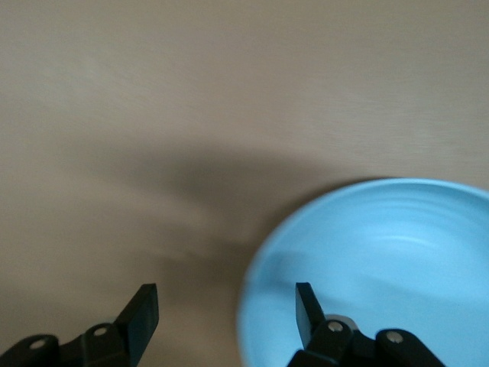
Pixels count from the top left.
gripper translation to the blue plate at (397,259): Right: 107mm; up: 10mm; forward: 22mm
